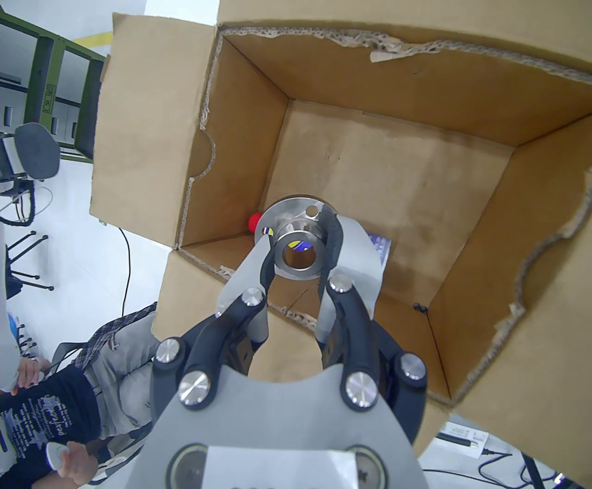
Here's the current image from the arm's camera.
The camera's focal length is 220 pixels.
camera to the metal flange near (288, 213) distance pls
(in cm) 12.6 centimeters
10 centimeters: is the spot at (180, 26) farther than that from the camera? yes
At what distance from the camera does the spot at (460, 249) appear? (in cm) 25.8 centimeters
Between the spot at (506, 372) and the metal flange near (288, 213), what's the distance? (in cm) 17.7 centimeters
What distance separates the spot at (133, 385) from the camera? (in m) 0.696 meters
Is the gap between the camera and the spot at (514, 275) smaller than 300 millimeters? yes
